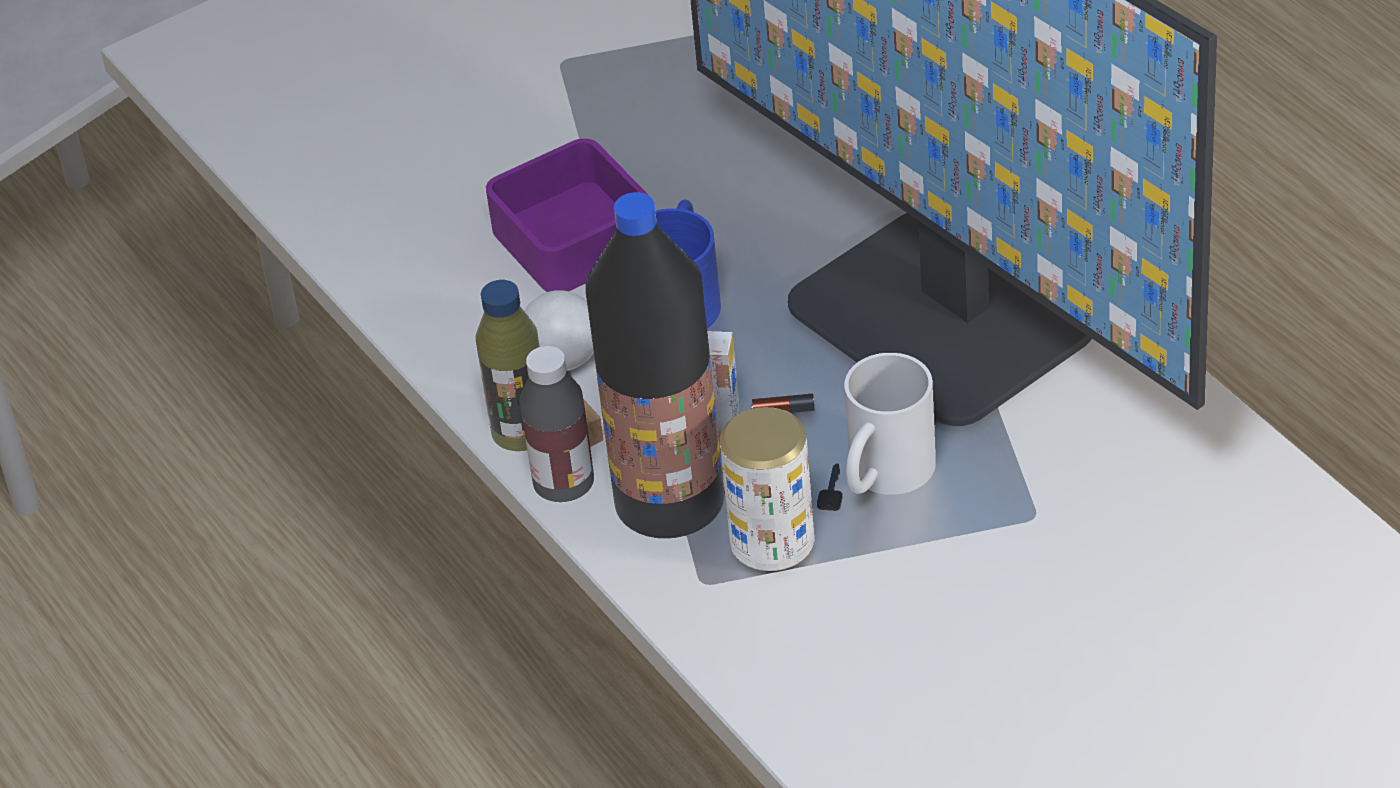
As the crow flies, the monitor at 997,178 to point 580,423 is 0.38 m.
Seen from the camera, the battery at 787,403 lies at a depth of 2.85 m.
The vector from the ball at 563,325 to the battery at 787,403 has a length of 0.19 m.
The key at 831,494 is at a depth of 2.78 m.
